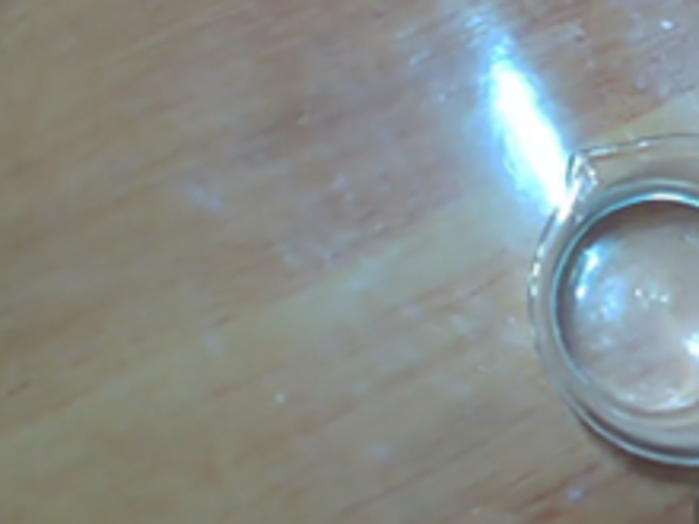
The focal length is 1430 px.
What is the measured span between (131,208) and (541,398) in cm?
12.7

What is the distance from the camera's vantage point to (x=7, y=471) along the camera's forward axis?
16.58 inches

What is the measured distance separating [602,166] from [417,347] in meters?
0.072

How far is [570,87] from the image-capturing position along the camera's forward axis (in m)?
0.401

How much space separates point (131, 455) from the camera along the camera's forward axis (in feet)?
1.363

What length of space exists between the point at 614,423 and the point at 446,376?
0.049 metres

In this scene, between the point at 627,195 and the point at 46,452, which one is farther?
the point at 46,452

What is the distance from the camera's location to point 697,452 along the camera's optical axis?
388 millimetres

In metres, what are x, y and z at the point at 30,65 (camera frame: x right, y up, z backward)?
(-0.090, 0.056, -0.426)

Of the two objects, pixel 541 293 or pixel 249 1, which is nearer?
pixel 541 293

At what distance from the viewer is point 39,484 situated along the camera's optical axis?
419mm

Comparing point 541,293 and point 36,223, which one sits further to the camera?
point 36,223

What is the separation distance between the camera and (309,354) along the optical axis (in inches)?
16.10

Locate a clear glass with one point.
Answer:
(697, 306)

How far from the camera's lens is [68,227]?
422mm

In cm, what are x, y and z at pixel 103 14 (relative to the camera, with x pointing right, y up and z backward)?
(-7.0, 7.1, -42.4)

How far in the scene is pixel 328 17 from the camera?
41.3cm

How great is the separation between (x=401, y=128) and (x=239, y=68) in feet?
0.162
